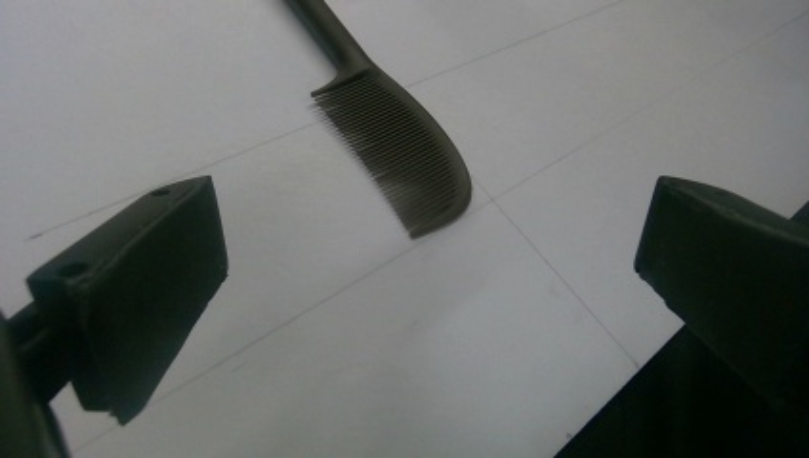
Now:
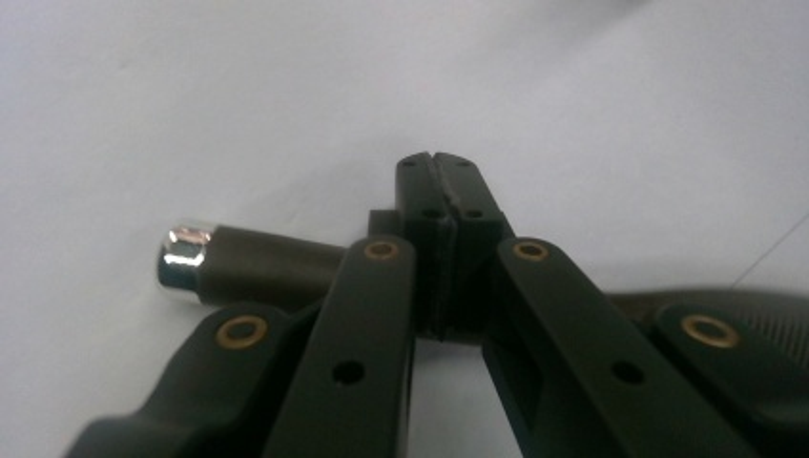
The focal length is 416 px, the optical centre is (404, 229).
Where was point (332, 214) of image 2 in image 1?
[249, 30]
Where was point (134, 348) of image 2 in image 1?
[154, 58]
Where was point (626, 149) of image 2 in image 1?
[392, 26]
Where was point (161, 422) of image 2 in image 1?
on the gripper
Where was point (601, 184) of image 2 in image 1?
[377, 35]
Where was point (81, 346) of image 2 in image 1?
[133, 54]
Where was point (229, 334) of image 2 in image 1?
on the gripper
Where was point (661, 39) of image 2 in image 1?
out of view
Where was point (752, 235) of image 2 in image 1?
[454, 61]
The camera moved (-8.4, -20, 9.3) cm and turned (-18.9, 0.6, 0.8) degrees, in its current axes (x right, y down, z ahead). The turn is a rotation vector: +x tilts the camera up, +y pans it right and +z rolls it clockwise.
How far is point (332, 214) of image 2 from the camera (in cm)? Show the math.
Same point in image 1: (249, 30)
Lens distortion: small
With the camera's turn undone = (249, 30) rotated by (18.9, -0.6, -0.8) degrees = (198, -178)
Parallax in y = -178 − 214 = -392 px
Pixels from centre = -178 − 229 = -407 px
Depth = (focal length × move down − pixels from centre × move ahead) ÷ parallax = (416 × (-20) − (-407) × 9.3) ÷ (-392) = (-8320 − (-3785.1)) ÷ (-392) = -4534.9 ÷ (-392) = 11.6 cm
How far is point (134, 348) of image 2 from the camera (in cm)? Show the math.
Same point in image 1: (154, 58)
Lens distortion: small
With the camera's turn undone = (154, 58) rotated by (18.9, -0.6, -0.8) degrees = (86, -133)
Parallax in y = -133 − 348 = -481 px
Pixels from centre = -133 − 229 = -362 px
Depth = (focal length × move down − pixels from centre × move ahead) ÷ parallax = (416 × (-20) − (-362) × 9.3) ÷ (-481) = (-8320 − (-3366.6)) ÷ (-481) = -4953.4 ÷ (-481) = 10.3 cm
